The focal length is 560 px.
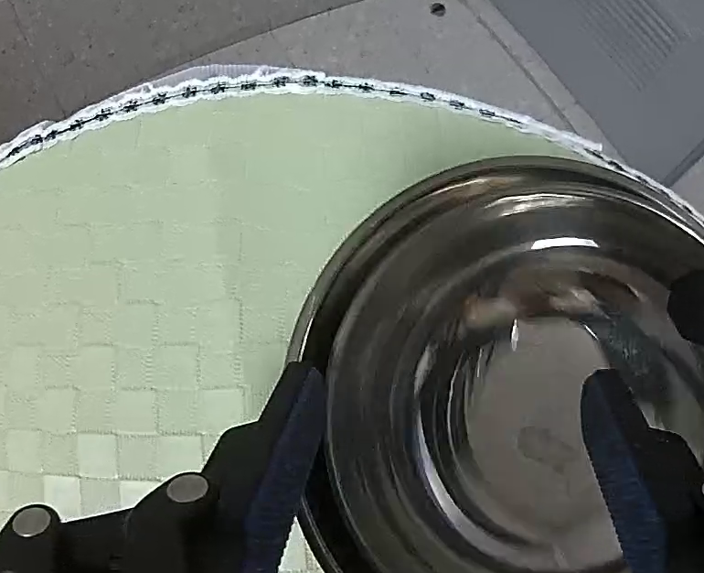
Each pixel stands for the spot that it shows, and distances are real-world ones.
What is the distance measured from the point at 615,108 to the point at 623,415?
56.30 inches

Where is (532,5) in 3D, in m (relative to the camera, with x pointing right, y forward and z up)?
(0.474, 1.365, 0.758)

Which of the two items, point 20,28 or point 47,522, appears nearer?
point 47,522

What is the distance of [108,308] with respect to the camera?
21.7 cm

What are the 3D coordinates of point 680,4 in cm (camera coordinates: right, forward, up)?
(69.0, 96.9, 59.9)

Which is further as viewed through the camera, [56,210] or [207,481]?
[56,210]

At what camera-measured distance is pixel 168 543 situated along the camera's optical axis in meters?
0.073

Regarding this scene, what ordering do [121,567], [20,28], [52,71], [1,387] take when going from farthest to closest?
1. [52,71]
2. [20,28]
3. [1,387]
4. [121,567]

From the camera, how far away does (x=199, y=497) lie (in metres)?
0.083

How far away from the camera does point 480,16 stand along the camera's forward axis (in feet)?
4.881

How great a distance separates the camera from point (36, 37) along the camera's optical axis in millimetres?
959

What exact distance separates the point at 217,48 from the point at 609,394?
137.5 cm

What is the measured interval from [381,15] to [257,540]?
5.214ft

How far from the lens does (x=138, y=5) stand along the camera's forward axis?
104.1cm

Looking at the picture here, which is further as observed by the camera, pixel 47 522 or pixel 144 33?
pixel 144 33

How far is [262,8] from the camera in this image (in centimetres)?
124.4

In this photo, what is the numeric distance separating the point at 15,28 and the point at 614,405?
1.204 metres

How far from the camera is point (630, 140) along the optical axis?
131.0 centimetres

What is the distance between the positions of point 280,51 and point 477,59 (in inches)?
20.92

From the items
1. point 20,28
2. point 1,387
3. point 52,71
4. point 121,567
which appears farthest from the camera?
point 52,71

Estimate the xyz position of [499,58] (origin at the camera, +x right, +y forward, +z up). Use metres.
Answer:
(0.395, 1.444, 0.624)

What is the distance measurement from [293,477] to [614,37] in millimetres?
1399

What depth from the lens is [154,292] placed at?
0.220 metres
